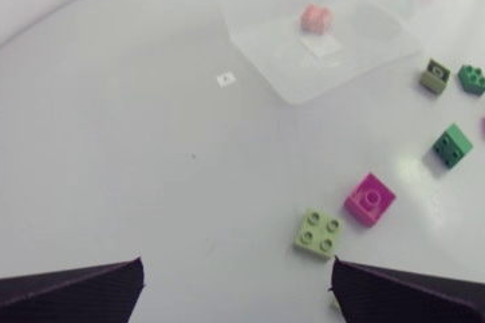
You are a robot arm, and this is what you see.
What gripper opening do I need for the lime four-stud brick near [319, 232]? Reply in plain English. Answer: In reality, the lime four-stud brick near [319, 232] is 3.0 centimetres wide.
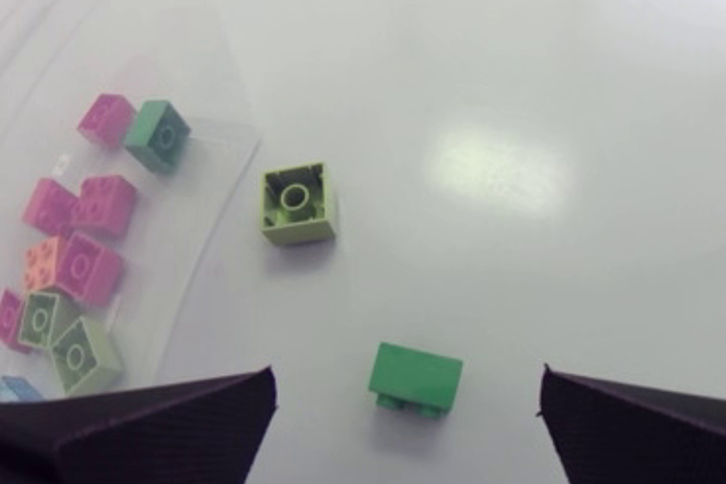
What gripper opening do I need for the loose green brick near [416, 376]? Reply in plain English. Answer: In reality, the loose green brick near [416, 376] is 2.2 centimetres wide.
